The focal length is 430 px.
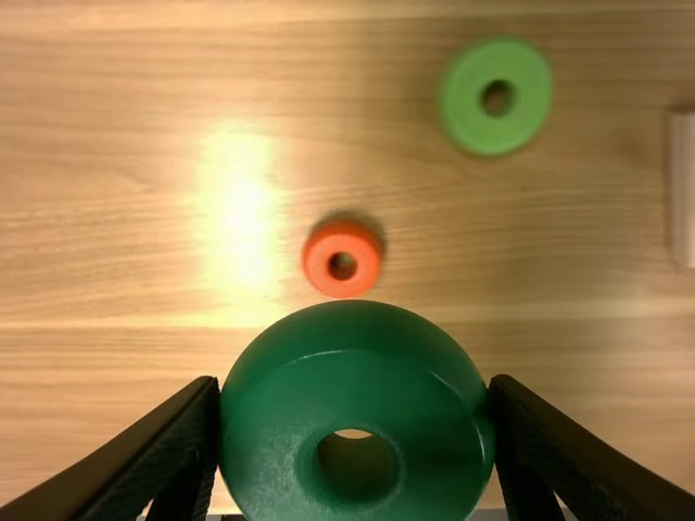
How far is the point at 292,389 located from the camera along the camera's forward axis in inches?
2.90

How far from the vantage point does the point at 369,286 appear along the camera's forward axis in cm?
23.1

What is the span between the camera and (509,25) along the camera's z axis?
0.198 metres

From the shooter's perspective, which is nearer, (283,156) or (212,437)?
(212,437)

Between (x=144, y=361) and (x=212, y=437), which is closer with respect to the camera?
(x=212, y=437)

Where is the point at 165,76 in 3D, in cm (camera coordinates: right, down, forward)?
(-9.0, -8.8, 20.4)

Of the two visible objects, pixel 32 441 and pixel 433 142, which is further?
pixel 32 441

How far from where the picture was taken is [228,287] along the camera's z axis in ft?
0.824

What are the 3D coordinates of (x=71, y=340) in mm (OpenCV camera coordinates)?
(-176, 52, 265)

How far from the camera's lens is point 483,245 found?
243 millimetres

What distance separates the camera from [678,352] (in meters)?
0.276

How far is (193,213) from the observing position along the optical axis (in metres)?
0.233

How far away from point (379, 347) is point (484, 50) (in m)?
0.164

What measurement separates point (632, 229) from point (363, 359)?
234mm

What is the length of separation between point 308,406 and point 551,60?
207mm

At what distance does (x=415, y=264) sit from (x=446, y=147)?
68mm

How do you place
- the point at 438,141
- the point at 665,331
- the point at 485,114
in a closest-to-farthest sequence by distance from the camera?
the point at 485,114, the point at 438,141, the point at 665,331

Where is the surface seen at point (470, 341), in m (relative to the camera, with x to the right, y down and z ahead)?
(0.076, 0.053, 0.269)

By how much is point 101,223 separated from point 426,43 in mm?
196

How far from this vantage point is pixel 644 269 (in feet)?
0.823

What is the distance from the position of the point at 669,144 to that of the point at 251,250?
232 millimetres

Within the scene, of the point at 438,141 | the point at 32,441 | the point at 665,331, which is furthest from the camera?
the point at 32,441

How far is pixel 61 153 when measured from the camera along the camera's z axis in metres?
0.219
